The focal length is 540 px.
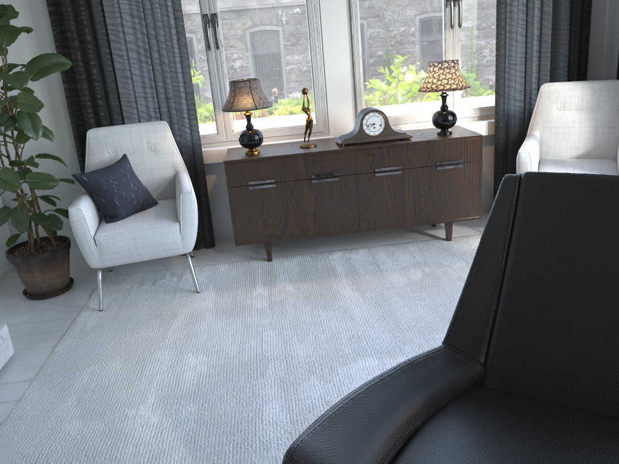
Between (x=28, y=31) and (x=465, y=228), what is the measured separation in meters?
2.57

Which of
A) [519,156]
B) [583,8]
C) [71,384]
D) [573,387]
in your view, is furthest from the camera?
[583,8]

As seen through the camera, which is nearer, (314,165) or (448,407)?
(448,407)

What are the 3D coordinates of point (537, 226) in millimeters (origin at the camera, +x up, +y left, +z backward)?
(-38, -525, -1232)

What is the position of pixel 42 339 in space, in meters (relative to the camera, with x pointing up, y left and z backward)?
(-0.58, 1.20, -2.39)

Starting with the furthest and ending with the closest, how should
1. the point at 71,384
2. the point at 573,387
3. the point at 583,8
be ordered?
the point at 583,8 > the point at 71,384 > the point at 573,387

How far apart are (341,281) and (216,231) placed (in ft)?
3.54

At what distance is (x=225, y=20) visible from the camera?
3.10 meters

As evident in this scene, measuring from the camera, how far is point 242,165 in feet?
9.27

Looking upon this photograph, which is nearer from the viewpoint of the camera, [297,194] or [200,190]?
[297,194]

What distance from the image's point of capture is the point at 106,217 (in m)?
2.70

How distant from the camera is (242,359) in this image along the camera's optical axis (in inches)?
81.9

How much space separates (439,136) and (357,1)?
0.93m

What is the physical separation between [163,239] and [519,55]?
2.28 meters

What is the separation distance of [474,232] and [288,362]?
164 cm

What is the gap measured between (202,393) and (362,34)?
2.24 m

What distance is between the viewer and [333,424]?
105 cm

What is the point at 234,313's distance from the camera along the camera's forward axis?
2456 millimetres

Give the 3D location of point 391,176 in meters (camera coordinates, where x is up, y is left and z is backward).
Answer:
(0.18, -0.45, -2.92)

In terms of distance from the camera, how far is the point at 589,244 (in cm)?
117

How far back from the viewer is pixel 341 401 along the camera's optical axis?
112 cm

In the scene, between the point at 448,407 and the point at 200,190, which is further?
the point at 200,190

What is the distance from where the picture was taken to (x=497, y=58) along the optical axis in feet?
10.3
